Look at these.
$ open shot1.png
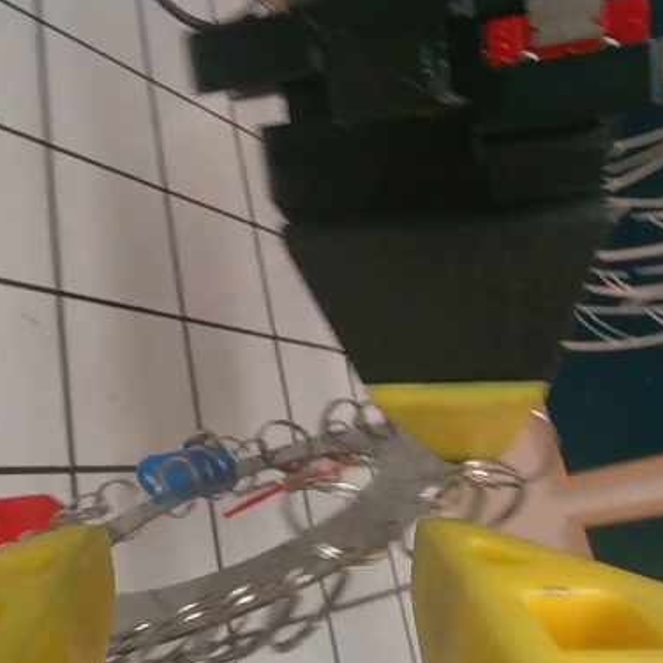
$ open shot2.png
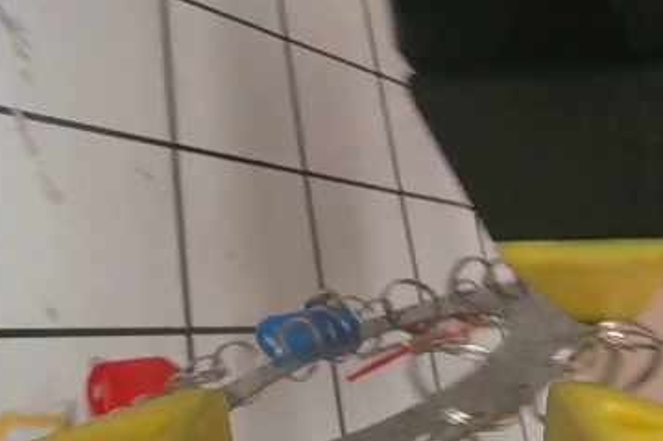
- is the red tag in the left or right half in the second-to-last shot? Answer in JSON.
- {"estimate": "left"}
